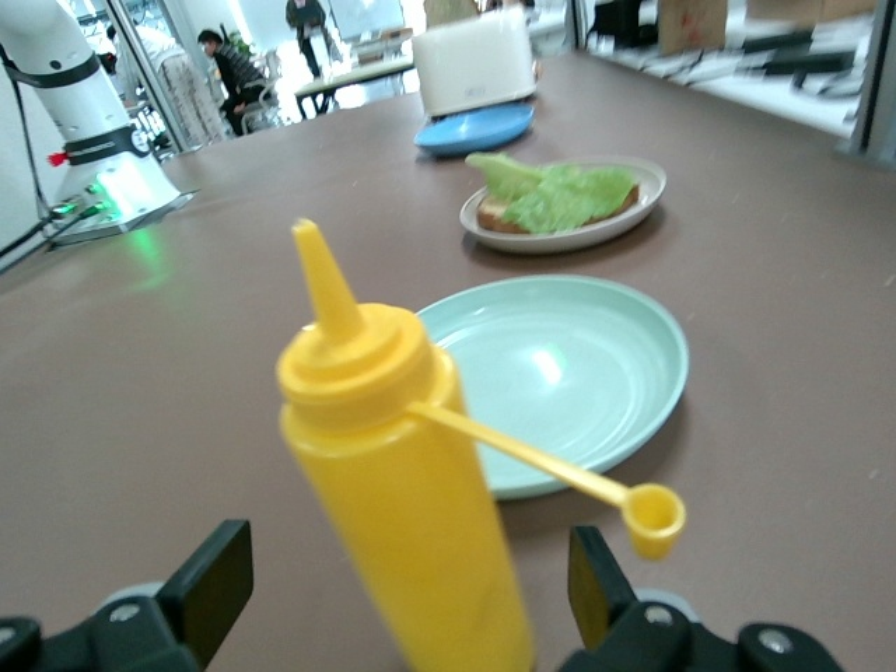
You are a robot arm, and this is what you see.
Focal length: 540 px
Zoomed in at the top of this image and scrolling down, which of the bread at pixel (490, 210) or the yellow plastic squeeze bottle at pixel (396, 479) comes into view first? the bread
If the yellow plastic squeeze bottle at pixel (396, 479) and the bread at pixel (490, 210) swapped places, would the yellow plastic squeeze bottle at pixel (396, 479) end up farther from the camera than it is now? yes
